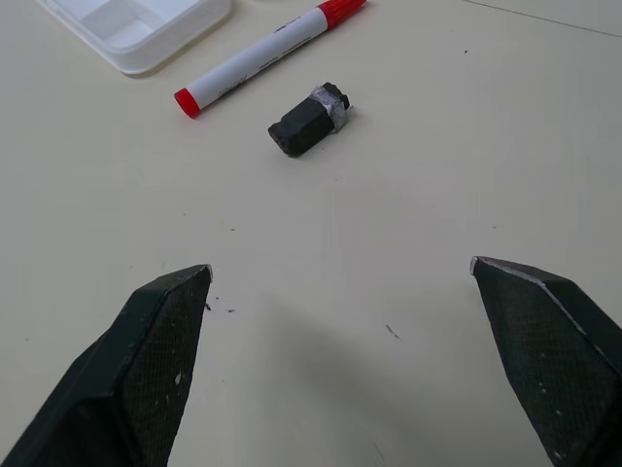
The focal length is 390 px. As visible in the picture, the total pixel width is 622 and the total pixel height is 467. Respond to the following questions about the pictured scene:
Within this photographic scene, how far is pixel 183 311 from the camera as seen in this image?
0.265ft

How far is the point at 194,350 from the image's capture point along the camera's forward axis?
89 mm

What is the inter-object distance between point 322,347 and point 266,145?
10.1 centimetres

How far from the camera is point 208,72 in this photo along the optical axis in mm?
215

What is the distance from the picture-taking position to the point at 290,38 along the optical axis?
0.204m

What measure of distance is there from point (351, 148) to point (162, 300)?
0.416 ft

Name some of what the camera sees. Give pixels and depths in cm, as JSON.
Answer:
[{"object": "red marker", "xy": [260, 54], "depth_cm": 20.1}]

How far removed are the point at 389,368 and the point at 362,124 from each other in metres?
0.112

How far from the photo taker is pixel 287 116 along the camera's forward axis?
6.71 inches

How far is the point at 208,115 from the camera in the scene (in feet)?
0.653

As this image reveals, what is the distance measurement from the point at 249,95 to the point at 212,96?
0.062 feet

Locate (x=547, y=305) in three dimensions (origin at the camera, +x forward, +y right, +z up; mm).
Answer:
(71, 45, -14)

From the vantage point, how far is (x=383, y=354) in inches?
4.91

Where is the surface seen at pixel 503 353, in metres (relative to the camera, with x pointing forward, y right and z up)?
(0.088, 0.046, -0.028)

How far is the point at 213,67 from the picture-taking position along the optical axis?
0.707 feet

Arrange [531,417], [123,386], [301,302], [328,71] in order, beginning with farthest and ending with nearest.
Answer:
[328,71] → [301,302] → [531,417] → [123,386]

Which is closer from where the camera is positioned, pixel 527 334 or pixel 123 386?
pixel 123 386

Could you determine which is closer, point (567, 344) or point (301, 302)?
point (567, 344)
